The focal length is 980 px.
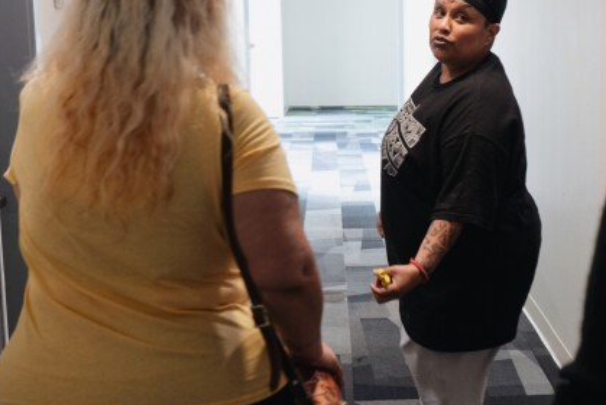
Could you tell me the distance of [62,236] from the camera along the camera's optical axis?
52.3 inches

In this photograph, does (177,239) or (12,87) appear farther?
(12,87)

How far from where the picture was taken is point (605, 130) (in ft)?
10.5

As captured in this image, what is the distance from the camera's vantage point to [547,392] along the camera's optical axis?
351cm

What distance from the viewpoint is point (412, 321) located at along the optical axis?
7.53ft

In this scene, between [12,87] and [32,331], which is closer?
[32,331]

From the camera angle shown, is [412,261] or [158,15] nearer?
[158,15]

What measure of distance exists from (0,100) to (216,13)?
1300 mm

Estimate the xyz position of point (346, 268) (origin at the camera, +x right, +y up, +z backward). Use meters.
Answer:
(0.24, -0.36, -5.35)

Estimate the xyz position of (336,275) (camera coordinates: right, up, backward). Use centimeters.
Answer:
(18, -38, -520)

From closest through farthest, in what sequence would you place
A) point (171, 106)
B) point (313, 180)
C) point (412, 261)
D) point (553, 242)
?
point (171, 106)
point (412, 261)
point (553, 242)
point (313, 180)

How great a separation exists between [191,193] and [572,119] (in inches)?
105

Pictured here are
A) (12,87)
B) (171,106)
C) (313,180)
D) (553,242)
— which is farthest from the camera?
(313,180)

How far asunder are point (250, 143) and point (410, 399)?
2.35m

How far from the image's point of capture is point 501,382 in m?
3.62

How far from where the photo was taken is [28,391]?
1328 millimetres

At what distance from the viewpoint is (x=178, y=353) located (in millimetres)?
1320

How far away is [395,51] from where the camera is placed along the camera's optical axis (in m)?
13.4

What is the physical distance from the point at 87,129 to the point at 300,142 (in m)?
9.10

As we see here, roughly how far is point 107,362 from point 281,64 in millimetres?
11995

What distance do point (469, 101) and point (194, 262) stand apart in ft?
3.38

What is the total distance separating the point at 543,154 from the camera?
4305mm

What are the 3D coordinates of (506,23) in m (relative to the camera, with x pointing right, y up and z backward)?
(1.07, 0.94, -5.08)
